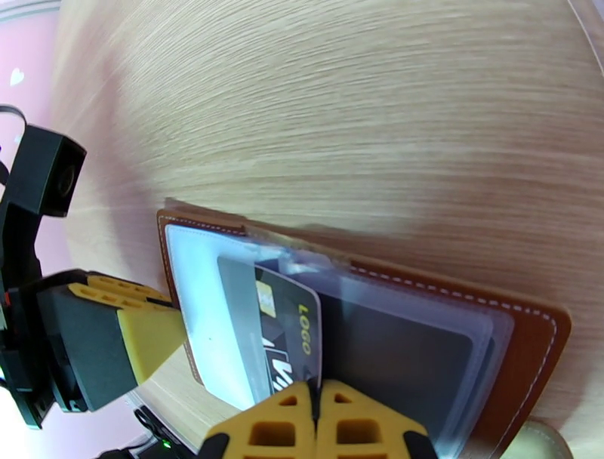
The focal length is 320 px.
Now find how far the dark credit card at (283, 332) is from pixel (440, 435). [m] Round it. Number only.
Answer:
0.06
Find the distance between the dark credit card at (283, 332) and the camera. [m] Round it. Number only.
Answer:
0.10
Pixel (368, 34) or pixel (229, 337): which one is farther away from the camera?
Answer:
pixel (229, 337)
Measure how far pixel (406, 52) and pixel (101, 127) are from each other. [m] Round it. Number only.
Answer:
0.21
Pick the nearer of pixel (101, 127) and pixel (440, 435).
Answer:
pixel (440, 435)
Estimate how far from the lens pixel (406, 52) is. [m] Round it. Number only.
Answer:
0.06
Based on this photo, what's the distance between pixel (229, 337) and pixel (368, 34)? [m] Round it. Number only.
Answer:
0.11
